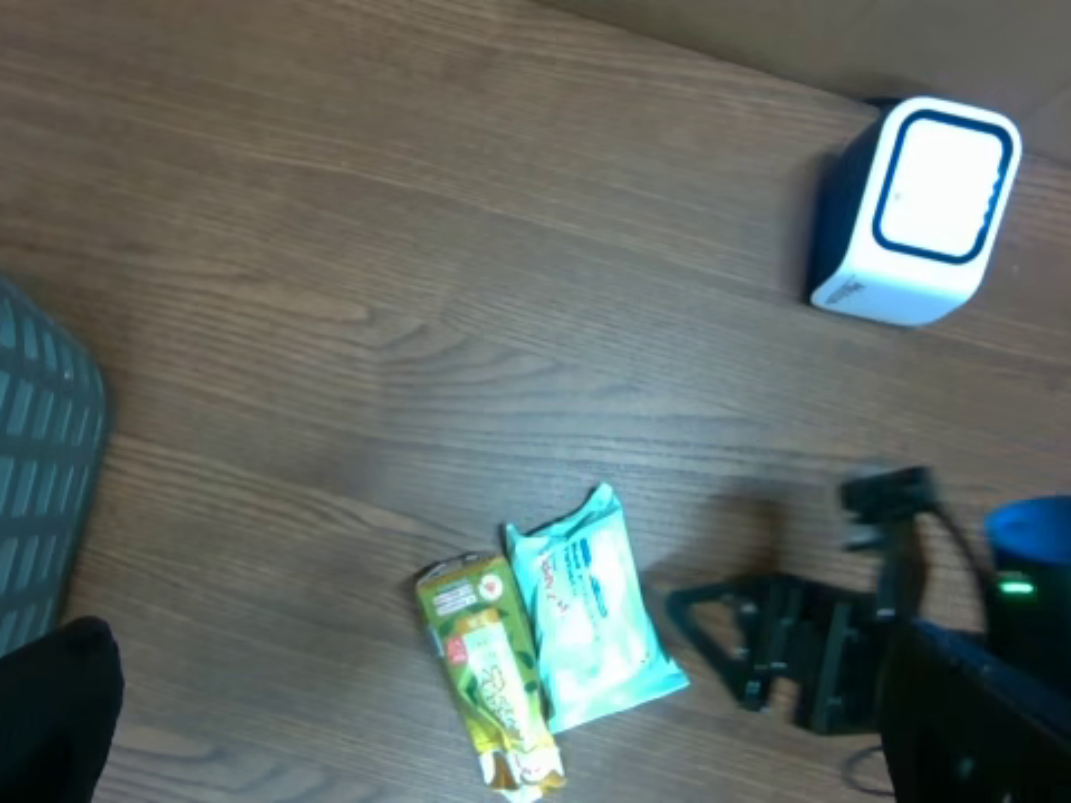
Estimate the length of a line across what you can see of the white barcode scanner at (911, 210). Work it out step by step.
Physical size ≈ 13.8 cm
Opposite edges: (884, 321), (939, 100)
Apparent size = √((939 − 884)² + (321 − 100)²) = 228 px
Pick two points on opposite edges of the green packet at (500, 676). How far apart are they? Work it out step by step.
Physical size ≈ 5.0 cm
Opposite edges: (454, 693), (536, 664)
Apparent size = √((536 − 454)² + (693 − 664)²) = 87 px
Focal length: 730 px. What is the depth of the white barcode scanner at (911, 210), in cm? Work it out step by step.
Distance from the camera = focal length × physical size ÷ apparent size = 730 × 13.8 ÷ 228 = 44.2 cm
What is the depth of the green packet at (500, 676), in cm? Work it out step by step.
Distance from the camera = focal length × physical size ÷ apparent size = 730 × 5.0 ÷ 87 = 42.0 cm
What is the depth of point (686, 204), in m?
0.51
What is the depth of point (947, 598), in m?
0.48
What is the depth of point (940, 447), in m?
0.50
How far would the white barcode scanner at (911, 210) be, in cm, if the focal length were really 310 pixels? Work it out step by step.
Distance from the camera = focal length × physical size ÷ apparent size = 310 × 13.8 ÷ 228 = 18.8 cm
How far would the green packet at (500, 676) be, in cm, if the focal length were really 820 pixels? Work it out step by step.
Distance from the camera = focal length × physical size ÷ apparent size = 820 × 5.0 ÷ 87 = 47.1 cm
